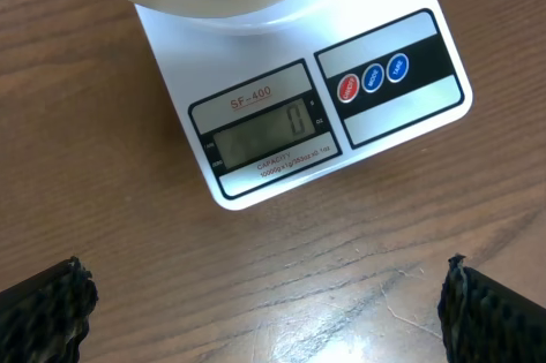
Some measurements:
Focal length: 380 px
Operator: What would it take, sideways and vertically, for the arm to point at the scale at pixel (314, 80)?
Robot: Right: 2.4cm, up: 2.1cm
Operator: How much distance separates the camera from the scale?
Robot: Roughly 19.8cm
